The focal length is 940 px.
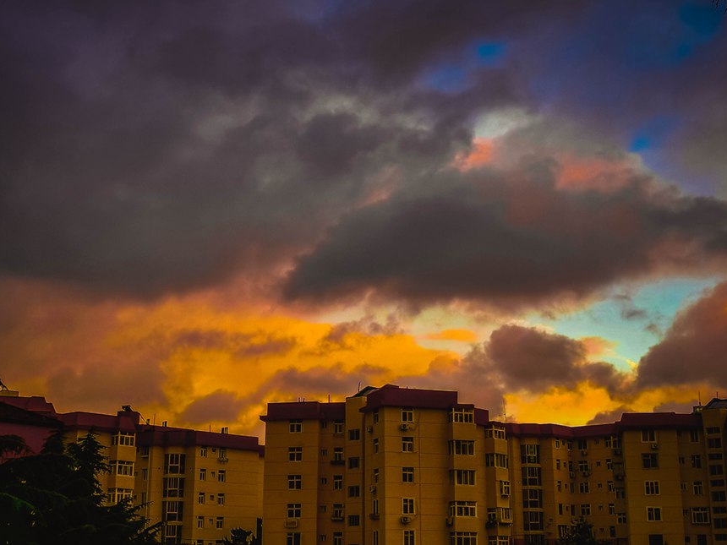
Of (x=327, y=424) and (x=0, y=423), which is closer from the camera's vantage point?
(x=0, y=423)

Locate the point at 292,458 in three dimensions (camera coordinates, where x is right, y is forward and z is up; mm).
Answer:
(-5835, 77755, -15381)

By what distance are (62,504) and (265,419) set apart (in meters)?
57.6

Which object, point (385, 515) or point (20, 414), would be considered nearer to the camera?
point (20, 414)

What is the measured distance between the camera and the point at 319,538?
7600 cm

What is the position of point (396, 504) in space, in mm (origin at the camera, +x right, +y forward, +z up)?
(2437, 68560, -16954)

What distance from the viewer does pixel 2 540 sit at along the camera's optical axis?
2062 cm

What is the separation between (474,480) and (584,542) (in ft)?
43.4

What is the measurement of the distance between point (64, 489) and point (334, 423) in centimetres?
5073

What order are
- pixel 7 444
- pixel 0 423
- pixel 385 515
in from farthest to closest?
pixel 385 515 → pixel 0 423 → pixel 7 444

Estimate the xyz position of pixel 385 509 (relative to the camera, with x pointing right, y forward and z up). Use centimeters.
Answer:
(162, 6800, -1712)

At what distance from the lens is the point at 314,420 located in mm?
78129

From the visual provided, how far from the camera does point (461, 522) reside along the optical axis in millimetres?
68805

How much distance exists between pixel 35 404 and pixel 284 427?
20.5 meters

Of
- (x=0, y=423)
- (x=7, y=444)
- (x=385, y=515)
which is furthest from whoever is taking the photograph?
(x=385, y=515)

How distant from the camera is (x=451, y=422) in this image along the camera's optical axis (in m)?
70.3

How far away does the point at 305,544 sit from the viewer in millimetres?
75629

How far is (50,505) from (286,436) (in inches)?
2239

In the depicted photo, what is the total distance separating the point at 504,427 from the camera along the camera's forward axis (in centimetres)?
7674

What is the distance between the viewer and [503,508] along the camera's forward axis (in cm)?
7243

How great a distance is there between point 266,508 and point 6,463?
57.0 m

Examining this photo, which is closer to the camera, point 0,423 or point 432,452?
point 0,423

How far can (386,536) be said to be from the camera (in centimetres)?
6756
